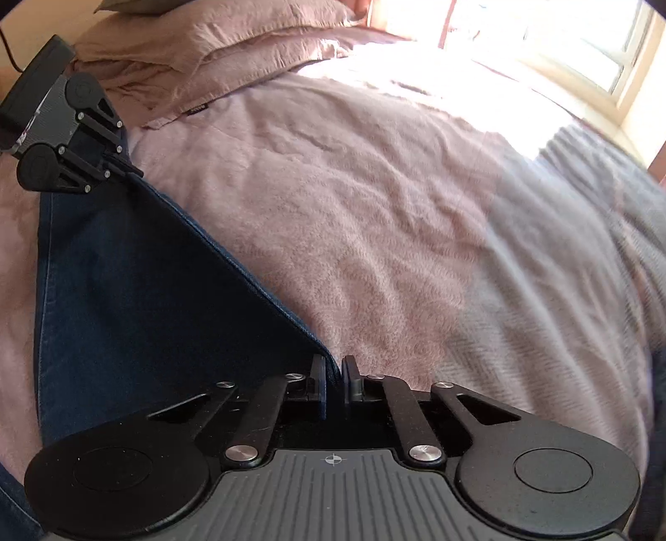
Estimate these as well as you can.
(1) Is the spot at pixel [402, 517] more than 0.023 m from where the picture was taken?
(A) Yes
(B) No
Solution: (A) Yes
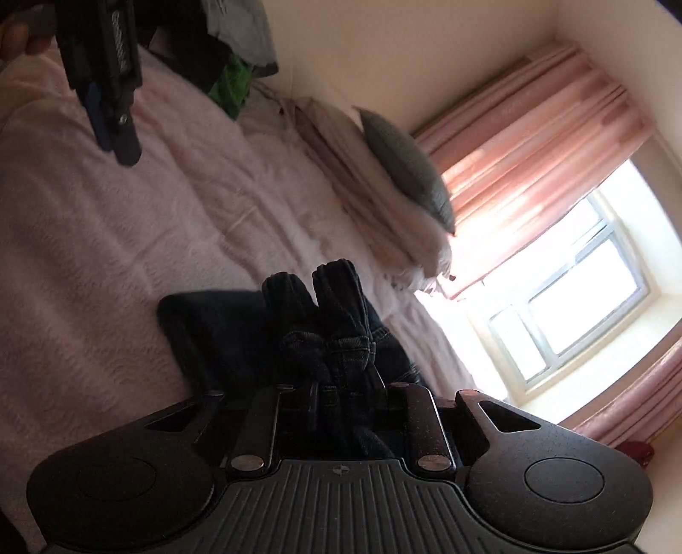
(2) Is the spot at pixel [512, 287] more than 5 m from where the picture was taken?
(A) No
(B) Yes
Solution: (A) No
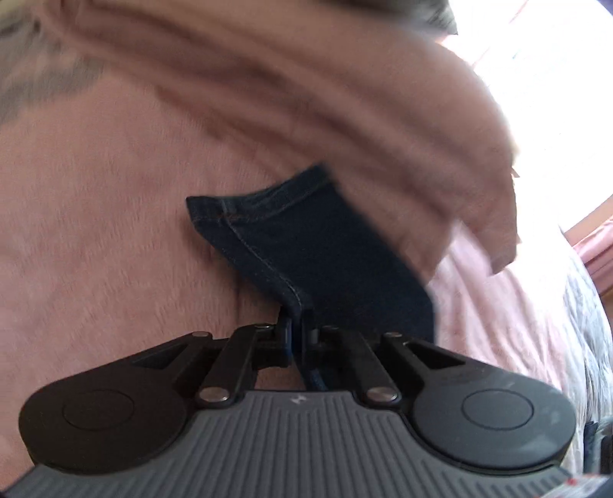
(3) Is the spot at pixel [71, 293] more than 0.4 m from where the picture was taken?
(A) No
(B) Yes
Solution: (A) No
